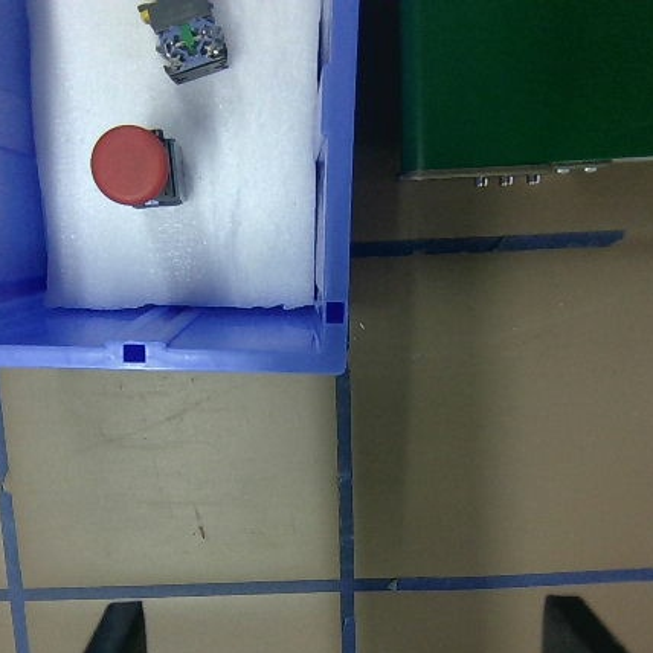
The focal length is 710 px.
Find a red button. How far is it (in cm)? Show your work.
Position in the image: (130, 167)
Endpoints: (90, 166), (170, 166)
Span in the image = 170 - 90 = 80 px
Physical span ~ 3.9 cm
Distance from the camera = focal length * physical span / span in the image = 710 * 3.9 / 80 = 34.6 cm
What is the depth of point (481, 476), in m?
0.49
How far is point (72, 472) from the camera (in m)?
0.50
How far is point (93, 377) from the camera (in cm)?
48.5
